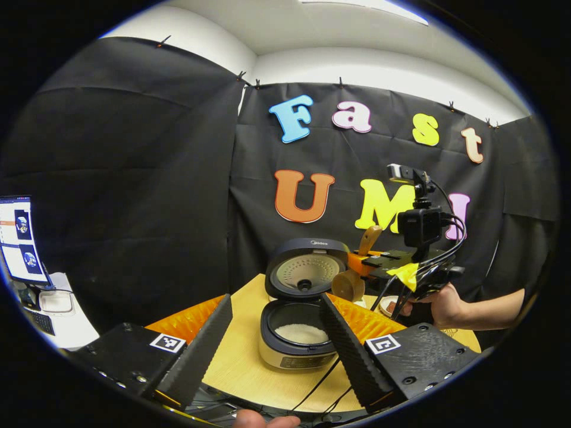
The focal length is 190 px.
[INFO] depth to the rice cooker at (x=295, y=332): 18.0 in
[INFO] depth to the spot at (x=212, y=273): 38.2 in
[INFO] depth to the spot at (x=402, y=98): 29.7 in
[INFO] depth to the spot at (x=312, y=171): 37.9 in
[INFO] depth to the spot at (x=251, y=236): 41.7 in
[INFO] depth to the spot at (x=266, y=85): 37.8 in
